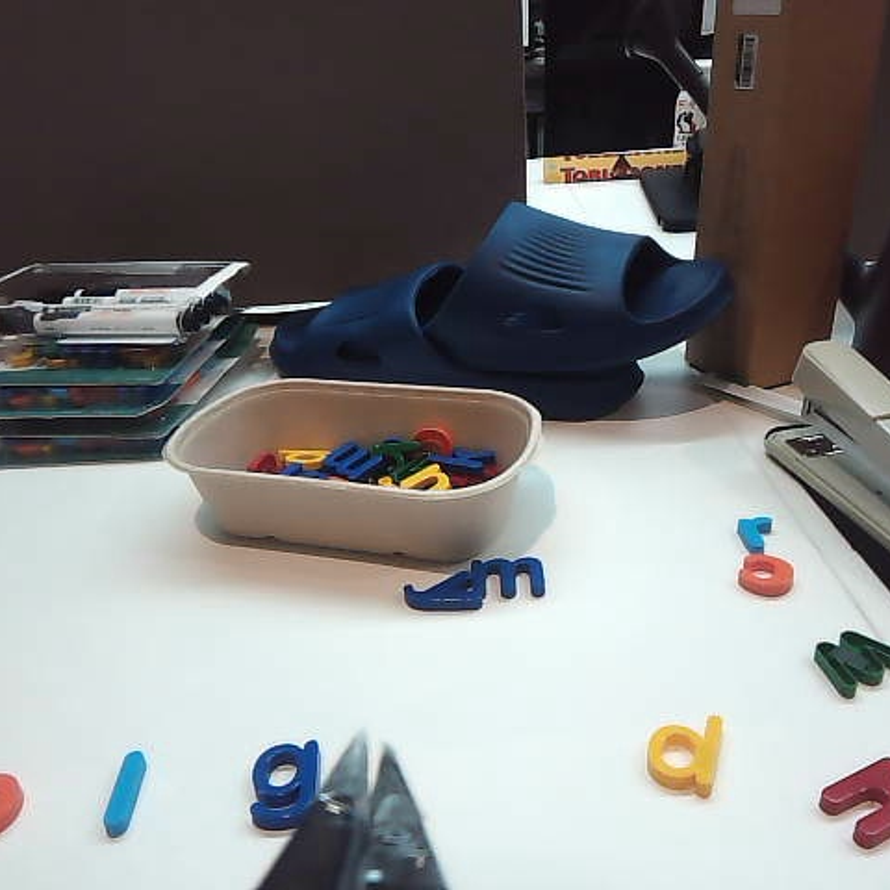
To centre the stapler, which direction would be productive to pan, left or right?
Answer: right
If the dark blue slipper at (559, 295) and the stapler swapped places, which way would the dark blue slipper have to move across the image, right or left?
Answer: right
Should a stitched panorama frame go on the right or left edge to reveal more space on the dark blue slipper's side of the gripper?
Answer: right
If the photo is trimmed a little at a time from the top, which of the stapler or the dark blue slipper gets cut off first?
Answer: the dark blue slipper
